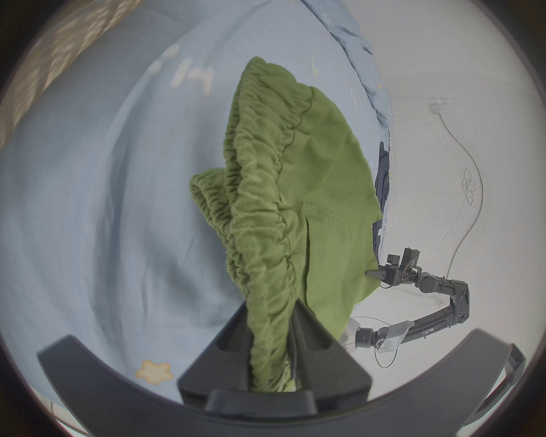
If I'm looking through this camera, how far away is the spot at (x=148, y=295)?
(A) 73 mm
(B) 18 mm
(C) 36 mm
(A)

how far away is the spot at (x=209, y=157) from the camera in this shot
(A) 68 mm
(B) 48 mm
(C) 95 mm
(C)

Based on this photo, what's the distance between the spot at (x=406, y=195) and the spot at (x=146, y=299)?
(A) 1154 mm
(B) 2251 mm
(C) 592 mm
(A)

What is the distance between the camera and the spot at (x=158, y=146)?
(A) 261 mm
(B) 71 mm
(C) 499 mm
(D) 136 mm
(B)

